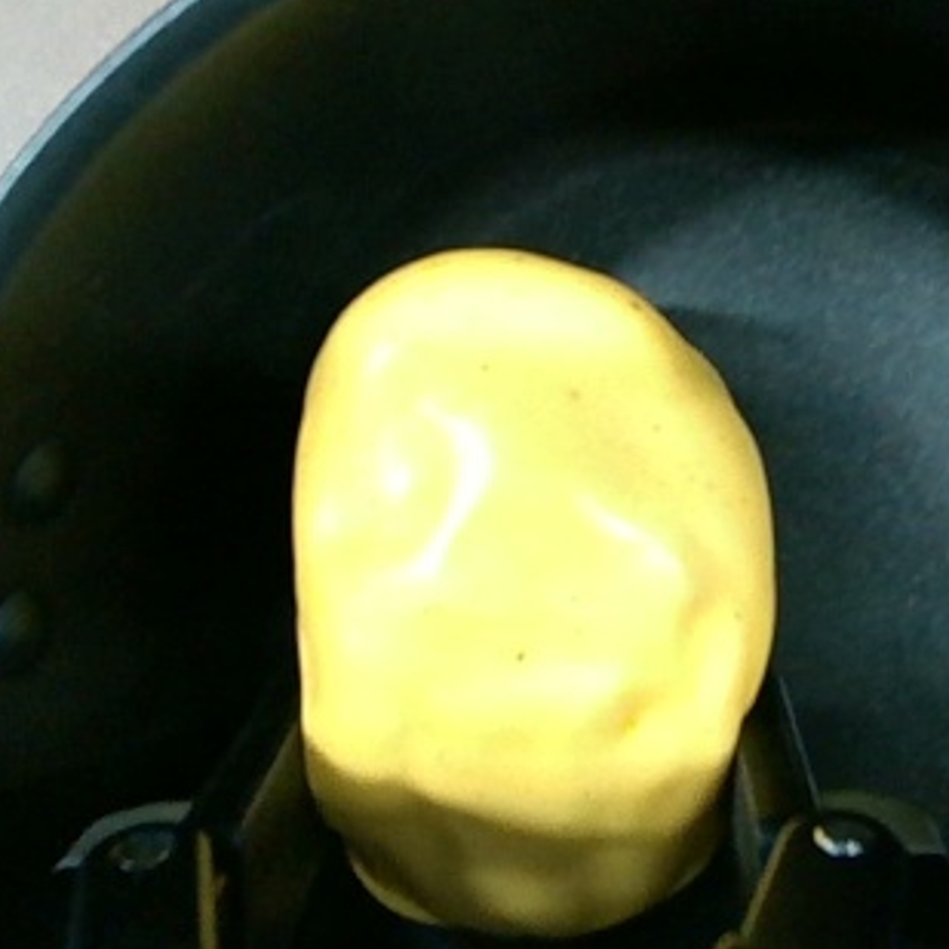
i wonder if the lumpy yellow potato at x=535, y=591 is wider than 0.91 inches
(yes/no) yes
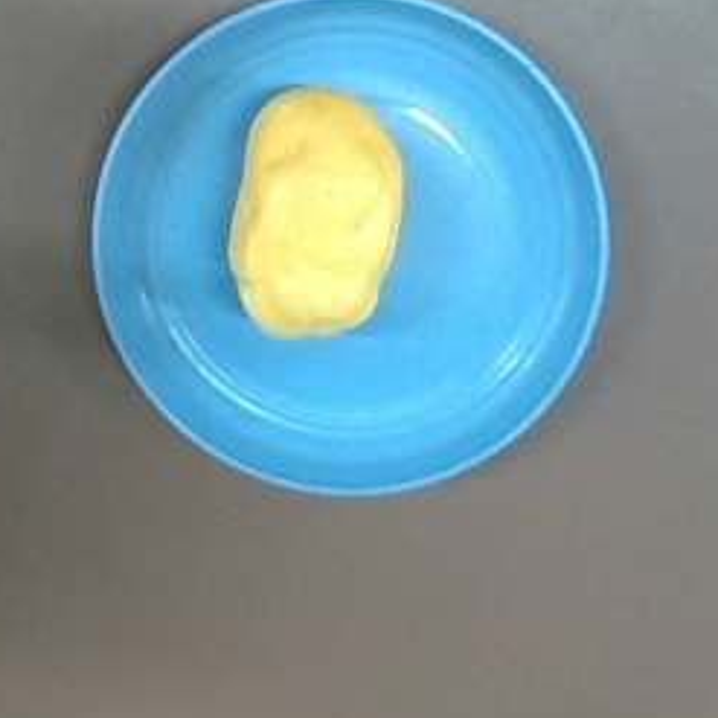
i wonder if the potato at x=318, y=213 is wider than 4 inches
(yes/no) no
